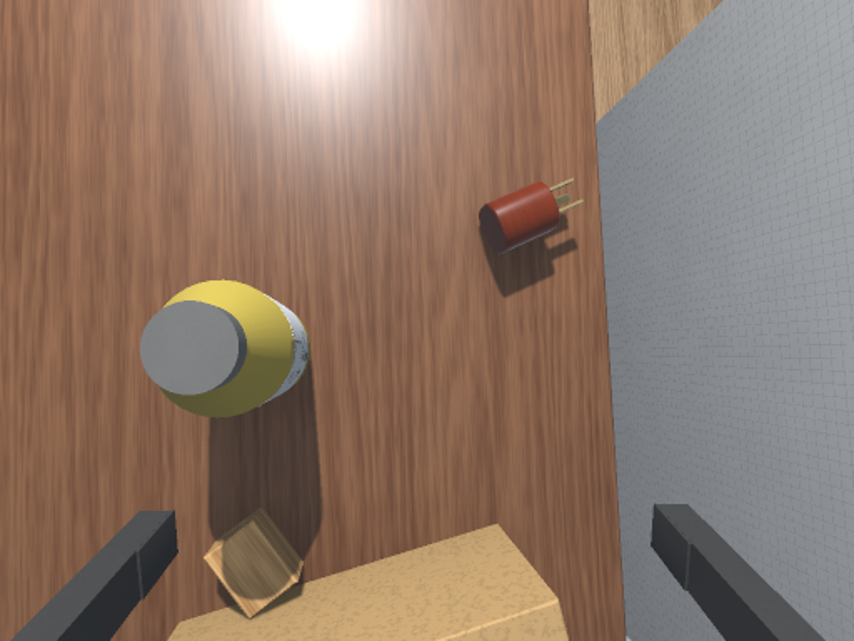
- fingertip-to-bottle distance: 9.0cm.
- the block at (254, 563) left-right relation to gripper: Left.
- shift to point the fingers at the plug: 5.6cm right, then 7.4cm up.
- axial distance tip to the plug: 17.2cm.
- lateral correction for point (227, 353): Left.
